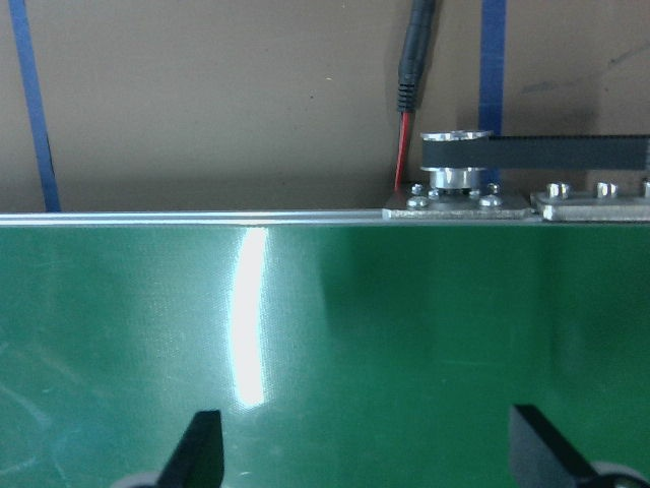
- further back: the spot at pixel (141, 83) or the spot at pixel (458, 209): The spot at pixel (141, 83)
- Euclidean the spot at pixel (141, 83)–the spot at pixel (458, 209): 179 mm
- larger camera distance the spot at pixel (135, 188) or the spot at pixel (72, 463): The spot at pixel (135, 188)
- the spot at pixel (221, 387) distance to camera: 194 mm
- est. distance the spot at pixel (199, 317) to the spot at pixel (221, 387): 31 mm
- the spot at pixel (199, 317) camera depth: 188 mm
